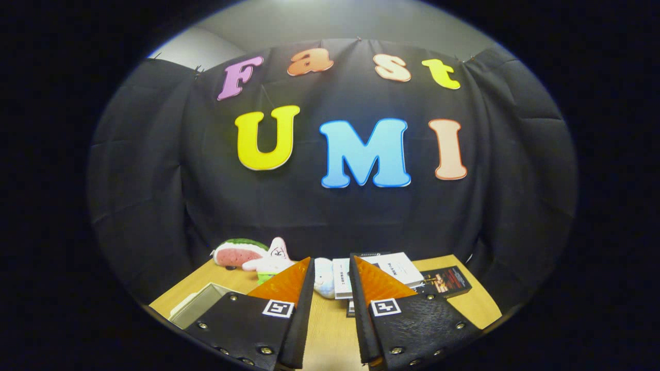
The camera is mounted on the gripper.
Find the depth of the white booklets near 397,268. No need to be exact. 0.42m
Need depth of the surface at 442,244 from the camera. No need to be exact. 0.65m
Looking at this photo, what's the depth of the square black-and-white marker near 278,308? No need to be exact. 0.06m
